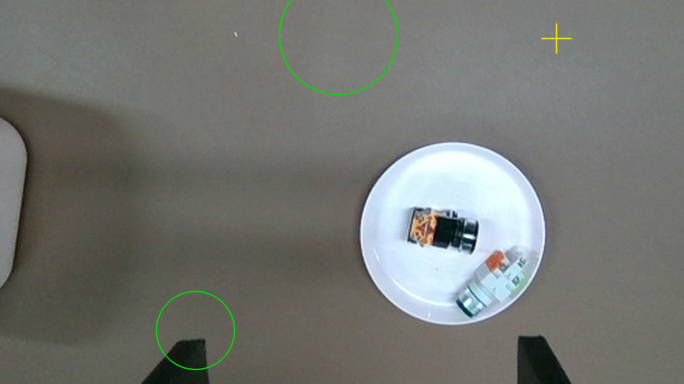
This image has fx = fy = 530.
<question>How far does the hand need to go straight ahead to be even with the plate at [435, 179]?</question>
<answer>approx. 37.3 cm</answer>
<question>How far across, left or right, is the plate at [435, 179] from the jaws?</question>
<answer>5.3 cm right</answer>
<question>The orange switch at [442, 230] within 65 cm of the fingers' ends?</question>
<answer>yep</answer>
